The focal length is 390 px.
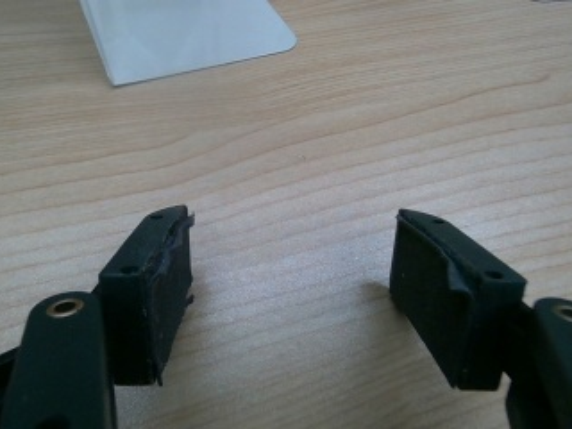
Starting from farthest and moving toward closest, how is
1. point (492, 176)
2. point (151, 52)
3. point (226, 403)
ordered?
point (151, 52) > point (492, 176) > point (226, 403)

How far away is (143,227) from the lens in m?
0.080

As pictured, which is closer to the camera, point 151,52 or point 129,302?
point 129,302

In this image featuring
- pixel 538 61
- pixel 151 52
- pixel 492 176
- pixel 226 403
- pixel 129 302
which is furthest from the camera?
pixel 538 61

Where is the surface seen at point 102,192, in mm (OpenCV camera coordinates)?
(-59, -7, 121)

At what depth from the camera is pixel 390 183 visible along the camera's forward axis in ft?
0.440

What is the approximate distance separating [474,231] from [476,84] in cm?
7.7

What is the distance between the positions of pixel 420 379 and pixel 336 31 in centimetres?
15.5

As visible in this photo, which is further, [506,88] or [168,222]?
[506,88]

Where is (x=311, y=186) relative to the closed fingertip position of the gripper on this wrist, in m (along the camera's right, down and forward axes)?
(0.008, -0.017, 0.016)

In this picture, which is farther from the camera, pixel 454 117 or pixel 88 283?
pixel 454 117

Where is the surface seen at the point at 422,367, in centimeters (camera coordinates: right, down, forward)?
(3.4, 3.8, 10.0)

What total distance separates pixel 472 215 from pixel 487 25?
0.403ft

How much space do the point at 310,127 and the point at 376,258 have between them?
0.057 metres

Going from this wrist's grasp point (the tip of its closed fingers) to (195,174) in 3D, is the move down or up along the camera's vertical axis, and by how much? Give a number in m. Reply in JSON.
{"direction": "up", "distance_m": 0.021}

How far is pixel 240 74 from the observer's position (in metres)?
0.161

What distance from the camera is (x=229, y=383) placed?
0.304ft

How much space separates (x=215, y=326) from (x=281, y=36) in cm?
13.7

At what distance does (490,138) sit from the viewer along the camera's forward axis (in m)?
0.151

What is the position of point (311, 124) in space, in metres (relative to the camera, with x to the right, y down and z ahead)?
(0.009, -0.034, 0.147)

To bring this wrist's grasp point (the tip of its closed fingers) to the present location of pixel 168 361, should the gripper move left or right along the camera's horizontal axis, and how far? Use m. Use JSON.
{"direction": "left", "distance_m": 0.029}

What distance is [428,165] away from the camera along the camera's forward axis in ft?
0.460

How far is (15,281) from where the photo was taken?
0.101 m

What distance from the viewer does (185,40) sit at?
0.558 ft

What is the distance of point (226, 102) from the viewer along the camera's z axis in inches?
5.91

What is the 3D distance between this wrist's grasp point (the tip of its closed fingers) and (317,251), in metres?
0.010
